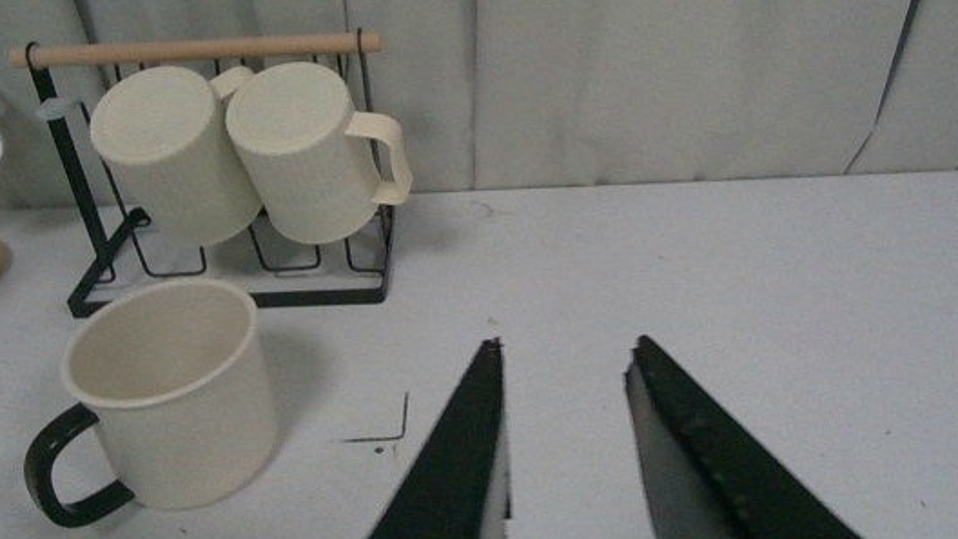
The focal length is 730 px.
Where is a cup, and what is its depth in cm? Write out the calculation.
Position in the image: (162, 367)
Edges: (126, 296), (161, 509)
Size in the image = √((161 − 126)² + (509 − 296)²) = 216 px
Actual size ≈ 11.1 cm
Depth = focal length × actual size ÷ size in the image = 730 × 11.1 ÷ 216 = 37.5 cm
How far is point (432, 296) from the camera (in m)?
0.521
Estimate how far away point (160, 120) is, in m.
0.417
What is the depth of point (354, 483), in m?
0.386
